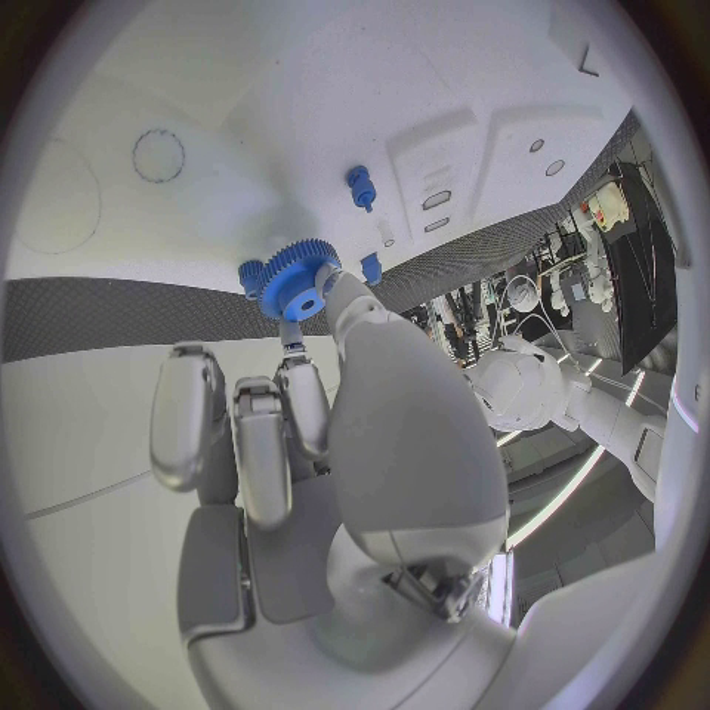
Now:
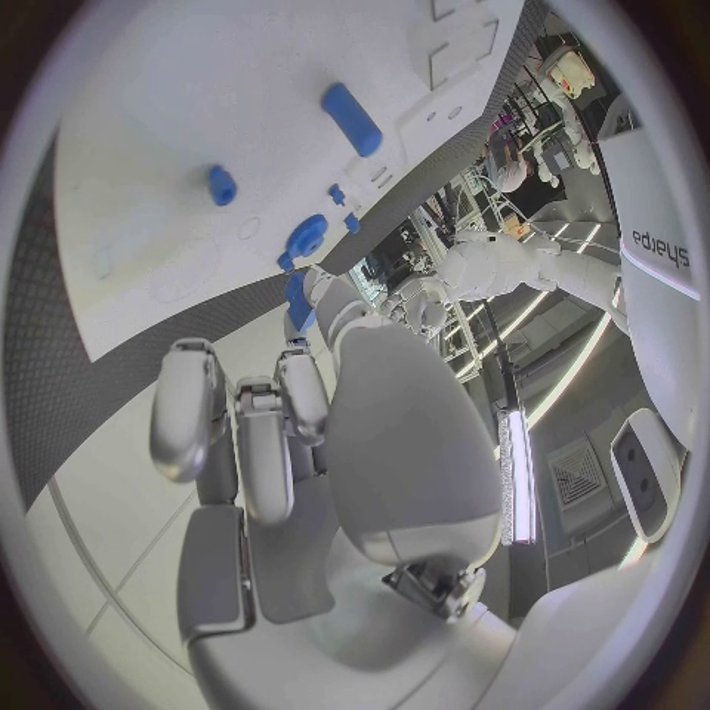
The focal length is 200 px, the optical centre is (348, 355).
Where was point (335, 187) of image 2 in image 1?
[361, 171]
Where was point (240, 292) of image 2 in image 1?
[180, 295]
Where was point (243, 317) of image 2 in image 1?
[195, 333]
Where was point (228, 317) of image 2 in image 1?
[167, 324]
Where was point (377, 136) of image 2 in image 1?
moved
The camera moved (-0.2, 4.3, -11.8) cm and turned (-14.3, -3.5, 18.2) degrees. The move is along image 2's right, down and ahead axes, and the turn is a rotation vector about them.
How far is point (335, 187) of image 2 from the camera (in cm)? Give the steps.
In image 1: (361, 171)
Lens distortion: too large to triangulate
Depth: about 19.1 cm
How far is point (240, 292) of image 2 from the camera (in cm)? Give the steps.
In image 1: (180, 295)
Lens distortion: too large to triangulate
Depth: about 26.4 cm
